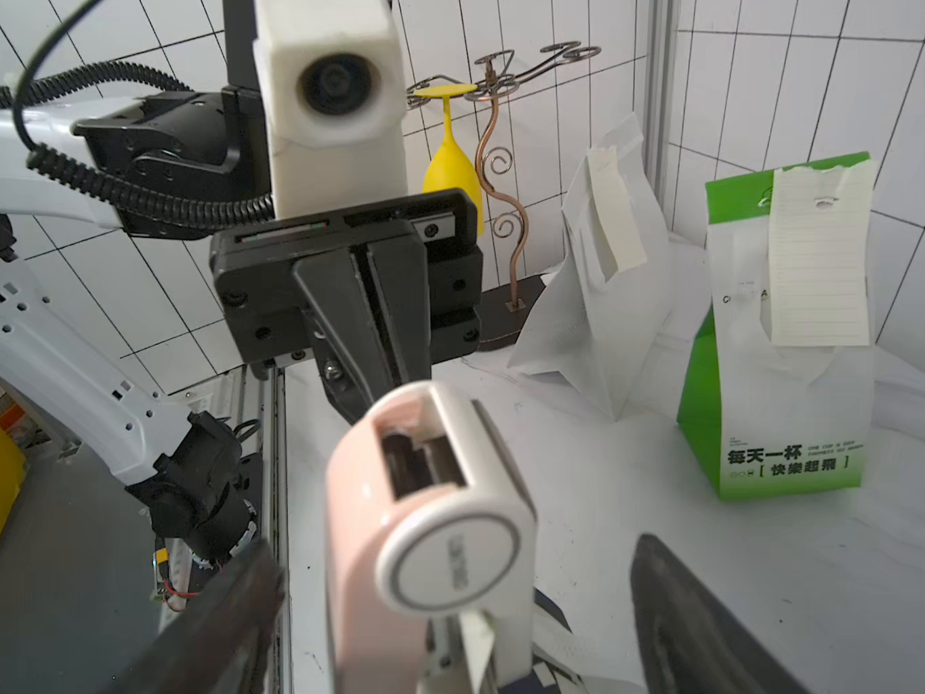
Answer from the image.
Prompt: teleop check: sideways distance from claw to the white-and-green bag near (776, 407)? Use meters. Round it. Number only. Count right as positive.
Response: 0.27

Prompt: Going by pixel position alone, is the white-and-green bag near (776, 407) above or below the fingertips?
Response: above

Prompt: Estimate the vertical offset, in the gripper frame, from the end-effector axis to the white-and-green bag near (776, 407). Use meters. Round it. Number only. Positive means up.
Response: -0.15

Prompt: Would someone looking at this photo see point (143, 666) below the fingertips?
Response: yes

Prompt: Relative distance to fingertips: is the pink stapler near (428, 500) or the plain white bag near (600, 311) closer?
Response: pink stapler

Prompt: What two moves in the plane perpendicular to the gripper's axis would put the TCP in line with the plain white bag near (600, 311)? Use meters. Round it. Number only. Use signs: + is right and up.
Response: (0.15, -0.13)

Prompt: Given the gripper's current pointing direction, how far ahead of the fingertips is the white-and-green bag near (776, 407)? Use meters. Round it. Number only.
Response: 0.24

